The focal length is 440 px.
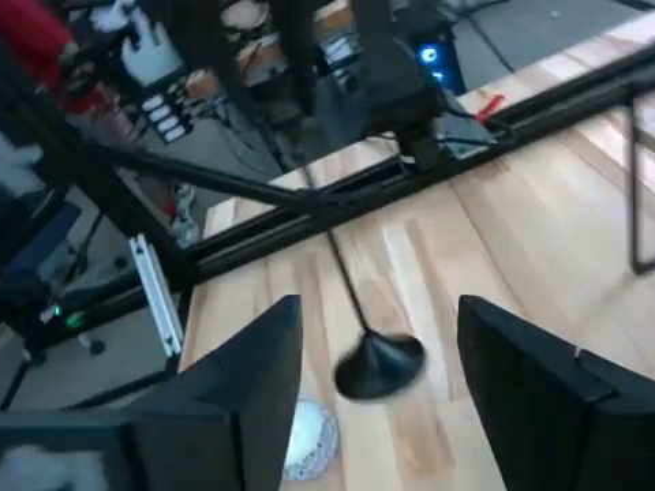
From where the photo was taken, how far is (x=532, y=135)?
1.774ft

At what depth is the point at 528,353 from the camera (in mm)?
73

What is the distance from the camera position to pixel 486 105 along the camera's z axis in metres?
0.615

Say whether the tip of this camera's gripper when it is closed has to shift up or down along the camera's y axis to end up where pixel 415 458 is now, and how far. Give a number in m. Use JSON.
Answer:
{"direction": "down", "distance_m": 0.149}

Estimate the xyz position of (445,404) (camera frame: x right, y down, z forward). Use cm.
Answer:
(9.8, 13.2, 36.3)

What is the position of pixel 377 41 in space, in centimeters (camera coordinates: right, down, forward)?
(5.2, -21.3, 45.9)

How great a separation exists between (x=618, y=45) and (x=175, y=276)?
2.275 feet

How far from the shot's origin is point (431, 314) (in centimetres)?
43.2

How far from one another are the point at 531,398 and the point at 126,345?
2.204ft

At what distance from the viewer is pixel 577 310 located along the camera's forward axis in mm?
369

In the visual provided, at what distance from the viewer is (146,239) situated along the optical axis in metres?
0.582

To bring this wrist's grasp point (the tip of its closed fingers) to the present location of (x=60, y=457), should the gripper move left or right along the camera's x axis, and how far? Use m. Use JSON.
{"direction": "left", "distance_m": 0.036}

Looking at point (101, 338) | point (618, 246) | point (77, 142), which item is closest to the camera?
point (618, 246)

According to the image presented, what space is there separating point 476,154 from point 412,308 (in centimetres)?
22.7

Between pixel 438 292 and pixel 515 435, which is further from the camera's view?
pixel 438 292

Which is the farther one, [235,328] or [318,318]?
[235,328]

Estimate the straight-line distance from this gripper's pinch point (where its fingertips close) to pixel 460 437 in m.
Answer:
0.280

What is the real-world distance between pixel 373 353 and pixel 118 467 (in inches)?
11.33

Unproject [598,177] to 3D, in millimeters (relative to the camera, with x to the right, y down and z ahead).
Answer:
(291, -72, 460)

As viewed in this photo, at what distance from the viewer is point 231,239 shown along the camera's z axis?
2.144ft

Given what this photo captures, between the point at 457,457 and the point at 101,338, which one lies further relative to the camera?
the point at 101,338

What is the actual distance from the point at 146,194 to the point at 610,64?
0.621 m

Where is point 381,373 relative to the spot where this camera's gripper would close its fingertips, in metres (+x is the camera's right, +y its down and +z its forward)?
(0.021, 0.068, 0.191)

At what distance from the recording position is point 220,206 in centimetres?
77.4

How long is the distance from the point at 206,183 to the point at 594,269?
42.5cm

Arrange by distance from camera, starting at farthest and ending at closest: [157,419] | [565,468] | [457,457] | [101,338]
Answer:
1. [101,338]
2. [457,457]
3. [565,468]
4. [157,419]

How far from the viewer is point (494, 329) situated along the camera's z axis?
0.084 metres
